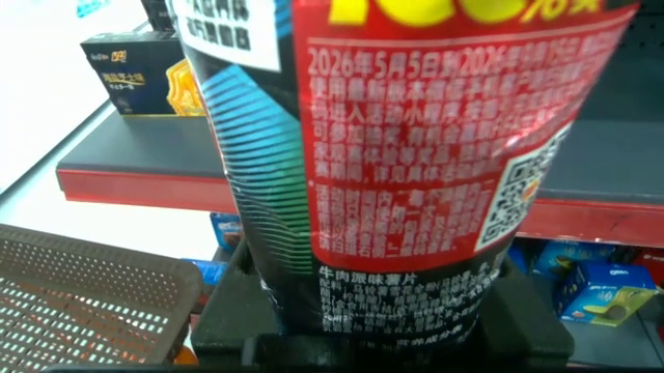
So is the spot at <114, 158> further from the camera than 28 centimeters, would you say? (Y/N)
Y
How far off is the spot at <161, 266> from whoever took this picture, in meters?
0.320
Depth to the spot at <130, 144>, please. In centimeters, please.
39.7
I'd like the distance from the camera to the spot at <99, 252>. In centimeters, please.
33.2
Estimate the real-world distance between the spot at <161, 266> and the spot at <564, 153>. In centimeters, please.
41.7
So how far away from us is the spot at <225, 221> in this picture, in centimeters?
68.4
